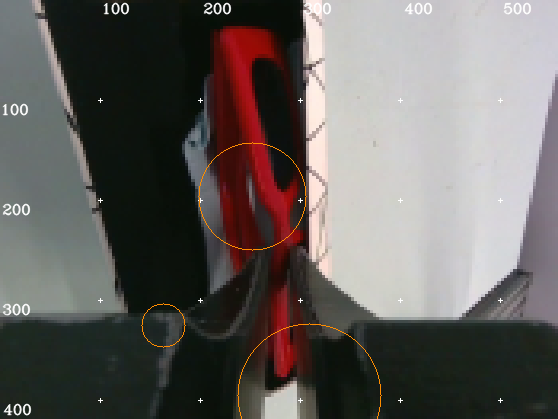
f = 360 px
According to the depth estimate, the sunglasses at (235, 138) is 12.5 centimeters from the camera.
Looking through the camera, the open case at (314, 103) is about 13.8 centimeters away.
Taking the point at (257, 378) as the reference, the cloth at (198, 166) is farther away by 4.0 centimeters.
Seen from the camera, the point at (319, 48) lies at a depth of 13.5 centimeters.
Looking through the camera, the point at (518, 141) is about 40.1 centimeters away.
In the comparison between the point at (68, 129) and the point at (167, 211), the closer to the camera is the point at (68, 129).
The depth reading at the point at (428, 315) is 33.5 centimeters.
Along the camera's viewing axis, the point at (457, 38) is 26.3 centimeters out.
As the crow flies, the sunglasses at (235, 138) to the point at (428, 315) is 29.0 centimeters.
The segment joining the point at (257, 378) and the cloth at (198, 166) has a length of 7.6 centimeters.
